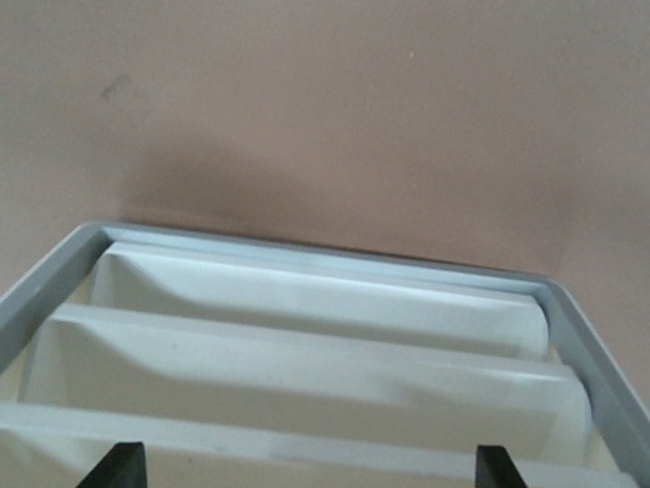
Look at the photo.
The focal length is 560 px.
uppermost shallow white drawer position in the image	(322, 300)
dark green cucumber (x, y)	no dark green cucumber in this image
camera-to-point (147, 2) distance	282 millimeters
